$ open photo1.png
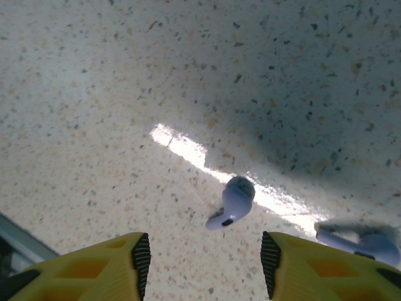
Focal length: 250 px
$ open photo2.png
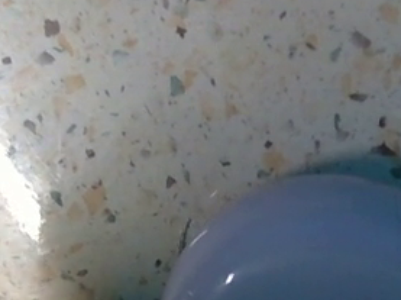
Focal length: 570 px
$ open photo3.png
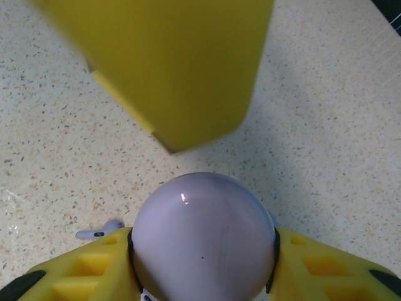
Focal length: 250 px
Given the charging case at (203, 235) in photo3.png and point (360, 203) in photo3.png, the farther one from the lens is point (360, 203) in photo3.png.
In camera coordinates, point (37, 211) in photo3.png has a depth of 19.3 cm.
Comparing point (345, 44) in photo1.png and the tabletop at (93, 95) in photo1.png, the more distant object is the tabletop at (93, 95) in photo1.png.
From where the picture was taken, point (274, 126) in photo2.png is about 8.5 cm away.
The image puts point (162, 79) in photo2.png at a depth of 8.6 cm.
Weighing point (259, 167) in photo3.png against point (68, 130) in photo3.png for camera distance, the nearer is point (68, 130) in photo3.png.
